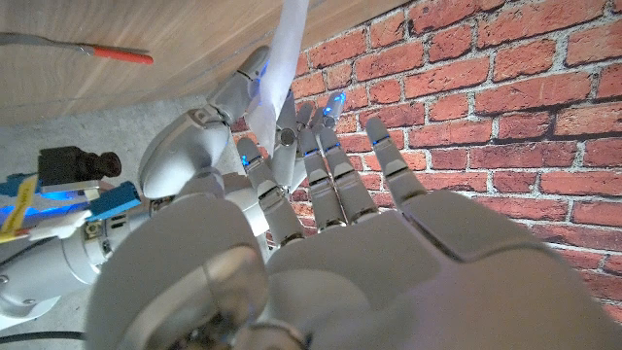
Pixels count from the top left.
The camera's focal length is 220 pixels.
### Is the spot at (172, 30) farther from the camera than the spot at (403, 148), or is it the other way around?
The spot at (403, 148)

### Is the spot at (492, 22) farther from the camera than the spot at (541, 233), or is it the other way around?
The spot at (541, 233)

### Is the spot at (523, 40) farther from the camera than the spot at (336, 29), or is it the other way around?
The spot at (336, 29)

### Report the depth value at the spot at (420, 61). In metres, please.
Roughly 0.547 m

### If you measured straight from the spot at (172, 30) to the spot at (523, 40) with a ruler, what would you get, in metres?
Roughly 0.659 m

